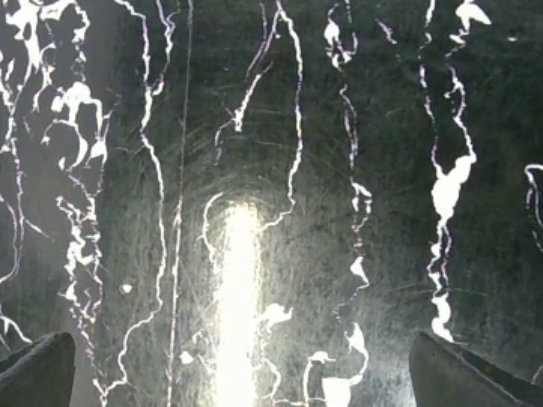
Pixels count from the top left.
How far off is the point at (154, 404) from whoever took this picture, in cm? 30.8 centimetres
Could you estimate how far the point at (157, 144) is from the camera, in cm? 29.7 centimetres
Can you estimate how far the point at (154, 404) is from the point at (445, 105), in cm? 21.0 centimetres
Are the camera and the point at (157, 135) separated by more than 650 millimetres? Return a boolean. false
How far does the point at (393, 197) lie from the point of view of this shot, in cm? 26.3 centimetres
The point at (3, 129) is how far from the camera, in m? 0.326 metres
